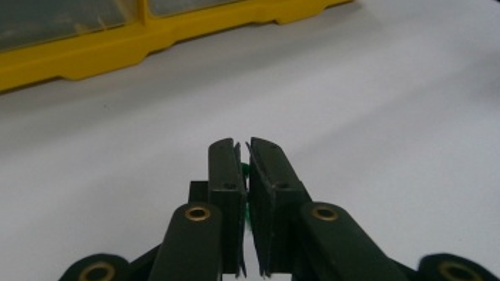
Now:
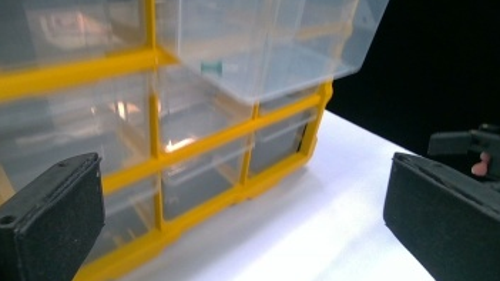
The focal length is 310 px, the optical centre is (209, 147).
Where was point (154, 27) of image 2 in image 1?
out of view
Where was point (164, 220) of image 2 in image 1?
[150, 12]
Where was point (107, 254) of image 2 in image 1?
[61, 39]
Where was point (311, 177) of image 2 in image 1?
[365, 15]
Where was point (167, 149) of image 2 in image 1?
out of view
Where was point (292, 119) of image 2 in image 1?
out of view
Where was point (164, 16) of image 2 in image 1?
out of view
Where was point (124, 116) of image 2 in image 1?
out of view
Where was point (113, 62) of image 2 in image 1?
out of view
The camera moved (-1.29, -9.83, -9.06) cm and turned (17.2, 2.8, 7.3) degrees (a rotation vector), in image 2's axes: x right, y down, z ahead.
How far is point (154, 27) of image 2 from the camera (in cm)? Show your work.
Match in image 1: out of view, so can't triangulate
Estimated depth ≈ 20.7 cm
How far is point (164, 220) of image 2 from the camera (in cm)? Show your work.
Match in image 1: (150, 12)
Lens distortion: small
Corrected for the turn = (150, 12) rotated by (-17.2, -2.8, -7.3) degrees = (129, 120)
Disparity in y = 120 − 220 = -100 px
Pixels from centre = 120 − 147 = -27 px
Depth = (focal length × move down − pixels from centre × move ahead) ÷ disparity = (310 × (-9.83) − (-27) × (-9.06)) ÷ (-100) = (-3047.3 − 244.62) ÷ (-100) = -3291.92 ÷ (-100) = 32.9 cm
